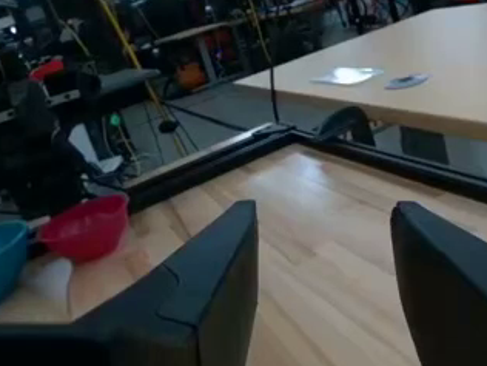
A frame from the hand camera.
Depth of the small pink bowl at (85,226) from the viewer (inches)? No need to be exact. Approximately 26 in.
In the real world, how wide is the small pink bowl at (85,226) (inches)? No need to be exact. Approximately 4 in.
